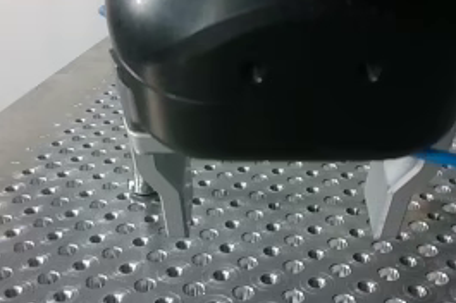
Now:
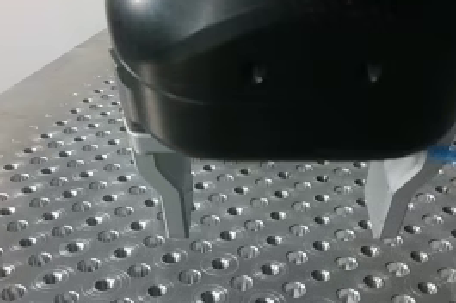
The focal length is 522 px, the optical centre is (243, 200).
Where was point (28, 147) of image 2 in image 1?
[26, 168]
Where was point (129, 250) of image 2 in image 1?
[134, 265]
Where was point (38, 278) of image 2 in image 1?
[49, 295]
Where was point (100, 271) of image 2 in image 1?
[107, 287]
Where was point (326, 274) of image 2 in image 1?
[322, 281]
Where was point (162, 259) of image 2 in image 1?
[166, 273]
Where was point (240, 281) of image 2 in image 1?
[241, 291]
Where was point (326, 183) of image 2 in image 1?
[316, 194]
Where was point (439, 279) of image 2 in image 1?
[427, 282]
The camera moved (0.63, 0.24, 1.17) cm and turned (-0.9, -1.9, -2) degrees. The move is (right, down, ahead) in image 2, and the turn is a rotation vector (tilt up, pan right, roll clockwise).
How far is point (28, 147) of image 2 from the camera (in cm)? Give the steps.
Match in image 1: (26, 168)
Lens distortion: small
Corrected for the turn = (26, 168) rotated by (0.9, 1.9, 2) degrees = (47, 153)
Disparity in x = 47 - 28 = 19 px
Pixels from centre = 47 - 243 = -196 px
Depth = (focal length × move right - pixels from centre × move ahead) / disparity = (522 × 0.63 - (-196) × 1.17) / 19 = (328.86 - (-229.32)) / 19 = 558.18 / 19 = 29.4 cm
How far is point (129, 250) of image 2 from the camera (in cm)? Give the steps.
Match in image 1: (134, 265)
Lens distortion: small
Corrected for the turn = (134, 265) rotated by (0.9, 1.9, 2) degrees = (150, 253)
Disparity in x = 150 - 129 = 21 px
Pixels from centre = 150 - 243 = -93 px
Depth = (focal length × move right - pixels from centre × move ahead) / disparity = (522 × 0.63 - (-93) × 1.17) / 21 = (328.86 - (-108.81)) / 21 = 437.67 / 21 = 20.8 cm
